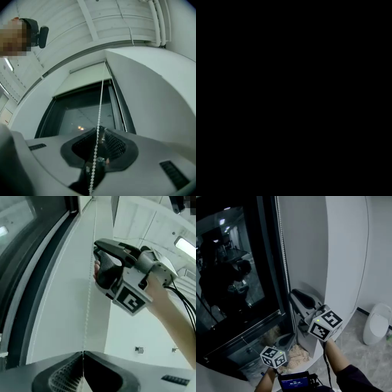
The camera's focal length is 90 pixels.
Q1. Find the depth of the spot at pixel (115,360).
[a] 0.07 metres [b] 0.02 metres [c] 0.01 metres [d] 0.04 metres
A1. a

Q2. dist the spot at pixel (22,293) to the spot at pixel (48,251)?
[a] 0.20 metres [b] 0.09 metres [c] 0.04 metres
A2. a

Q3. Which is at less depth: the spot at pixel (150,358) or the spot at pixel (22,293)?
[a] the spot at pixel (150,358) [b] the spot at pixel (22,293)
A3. b

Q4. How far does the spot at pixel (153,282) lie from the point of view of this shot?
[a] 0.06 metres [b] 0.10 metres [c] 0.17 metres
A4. c

